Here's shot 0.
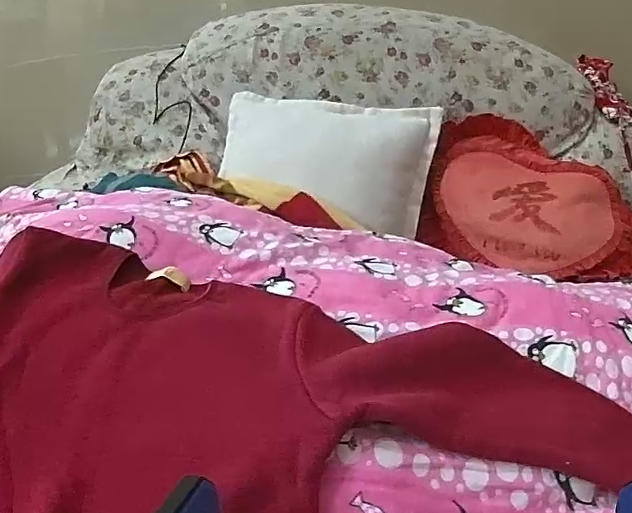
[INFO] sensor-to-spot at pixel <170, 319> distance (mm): 406
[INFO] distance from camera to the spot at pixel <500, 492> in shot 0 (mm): 280
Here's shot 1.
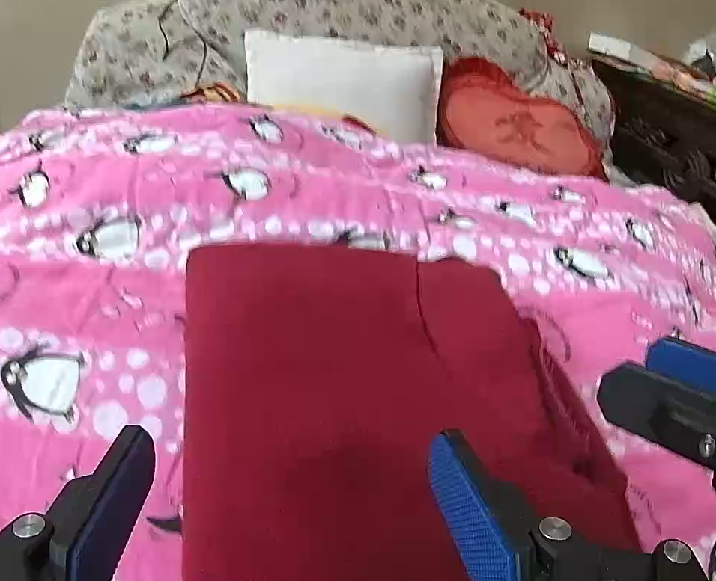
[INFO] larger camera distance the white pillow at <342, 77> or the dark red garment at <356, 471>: white pillow
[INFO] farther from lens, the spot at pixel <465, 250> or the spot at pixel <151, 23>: spot at pixel <151, 23>
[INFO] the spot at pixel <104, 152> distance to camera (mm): 354
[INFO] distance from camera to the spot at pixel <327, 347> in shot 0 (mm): 384
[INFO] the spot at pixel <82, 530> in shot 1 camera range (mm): 62
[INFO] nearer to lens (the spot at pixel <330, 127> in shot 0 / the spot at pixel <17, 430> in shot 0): spot at pixel <17, 430> in shot 0
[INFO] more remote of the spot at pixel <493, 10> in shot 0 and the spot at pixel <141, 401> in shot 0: spot at pixel <493, 10> in shot 0
